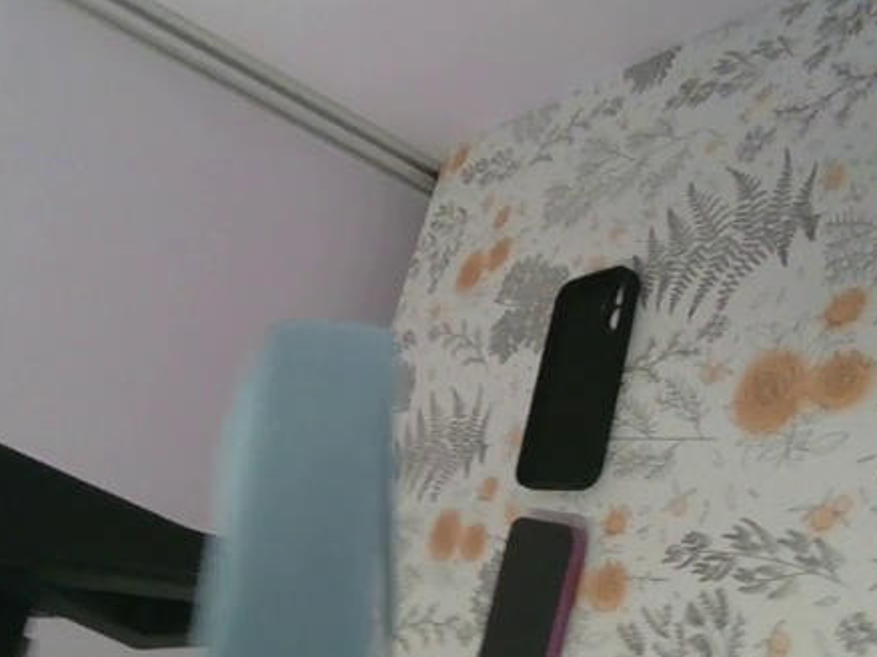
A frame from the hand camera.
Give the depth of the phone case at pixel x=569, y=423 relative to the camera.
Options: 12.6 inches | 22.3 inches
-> 22.3 inches
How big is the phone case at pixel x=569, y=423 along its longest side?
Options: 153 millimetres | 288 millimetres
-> 153 millimetres
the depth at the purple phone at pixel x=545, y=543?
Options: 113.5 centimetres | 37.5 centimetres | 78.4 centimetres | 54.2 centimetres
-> 54.2 centimetres
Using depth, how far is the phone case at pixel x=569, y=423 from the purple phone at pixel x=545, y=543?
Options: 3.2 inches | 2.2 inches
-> 3.2 inches
